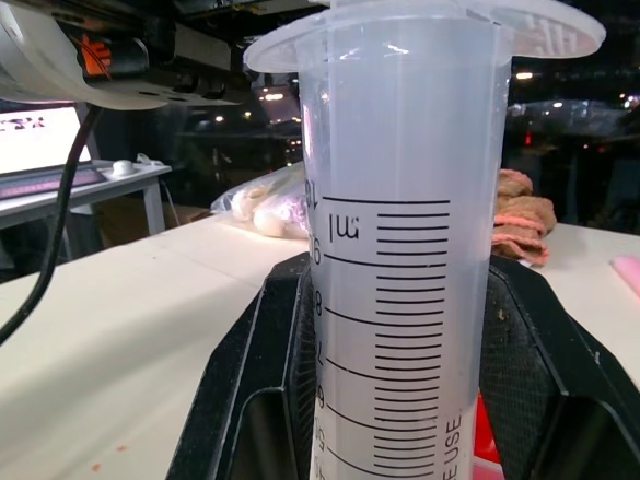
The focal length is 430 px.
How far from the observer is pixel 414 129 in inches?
2.63

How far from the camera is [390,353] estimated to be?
7.5cm

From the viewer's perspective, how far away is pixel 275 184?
2.384 ft

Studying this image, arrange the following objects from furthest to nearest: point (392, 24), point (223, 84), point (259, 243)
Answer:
point (259, 243), point (223, 84), point (392, 24)

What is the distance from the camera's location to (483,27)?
0.066 meters

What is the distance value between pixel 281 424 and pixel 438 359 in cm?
3.1

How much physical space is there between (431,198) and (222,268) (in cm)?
52.2

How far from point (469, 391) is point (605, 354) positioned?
28 mm

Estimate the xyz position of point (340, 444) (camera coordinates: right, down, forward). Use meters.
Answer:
(0.004, 0.041, 0.086)

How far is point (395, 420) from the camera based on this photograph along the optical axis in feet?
0.260

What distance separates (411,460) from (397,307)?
0.106 ft

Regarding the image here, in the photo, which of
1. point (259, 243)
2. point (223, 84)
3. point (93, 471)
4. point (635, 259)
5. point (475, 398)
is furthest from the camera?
point (259, 243)

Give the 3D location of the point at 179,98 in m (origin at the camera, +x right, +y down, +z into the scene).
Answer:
(-0.040, -0.040, 0.123)

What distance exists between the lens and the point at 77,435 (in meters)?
0.308

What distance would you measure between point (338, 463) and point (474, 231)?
54mm

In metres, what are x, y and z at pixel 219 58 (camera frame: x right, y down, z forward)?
(-0.026, -0.047, 0.113)

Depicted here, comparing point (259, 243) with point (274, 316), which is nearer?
point (274, 316)

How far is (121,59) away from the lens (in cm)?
10.0

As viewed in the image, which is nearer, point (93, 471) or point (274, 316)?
point (274, 316)

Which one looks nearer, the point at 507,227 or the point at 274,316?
the point at 274,316

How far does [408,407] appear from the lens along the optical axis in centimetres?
7.8

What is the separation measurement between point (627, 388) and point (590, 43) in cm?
5.7

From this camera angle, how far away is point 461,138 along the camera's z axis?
0.068 metres
